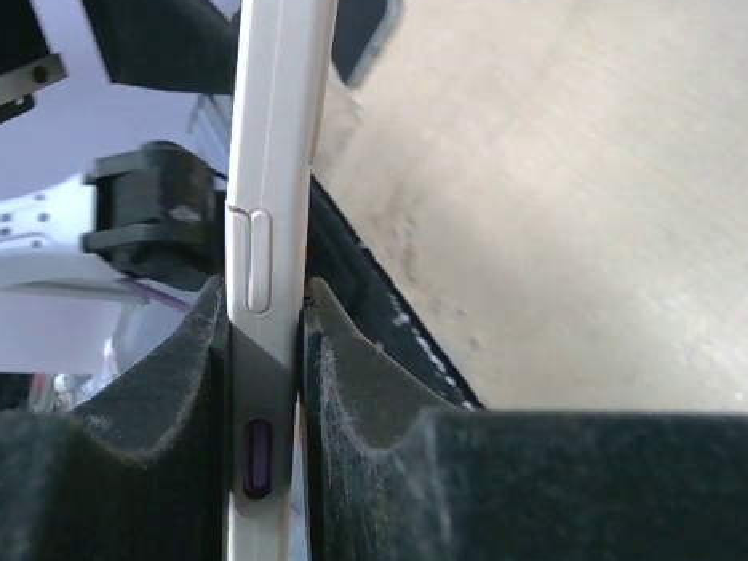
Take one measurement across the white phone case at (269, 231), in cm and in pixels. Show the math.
Actual span ~ 1.2 cm
Opposite edges: (225, 228), (305, 234)
Span in the image = sqrt((305 - 225)**2 + (234 - 228)**2) = 80 px
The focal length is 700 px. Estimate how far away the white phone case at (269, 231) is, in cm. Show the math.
Distance = focal length * actual span / span in the image = 700 * 1.2 / 80 = 10.5 cm
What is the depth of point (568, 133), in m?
0.315
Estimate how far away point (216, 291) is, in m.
0.132
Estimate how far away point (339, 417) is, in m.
0.075
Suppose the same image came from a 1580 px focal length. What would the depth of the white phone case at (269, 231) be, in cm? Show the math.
Distance = focal length * actual span / span in the image = 1580 * 1.2 / 80 = 23.7 cm
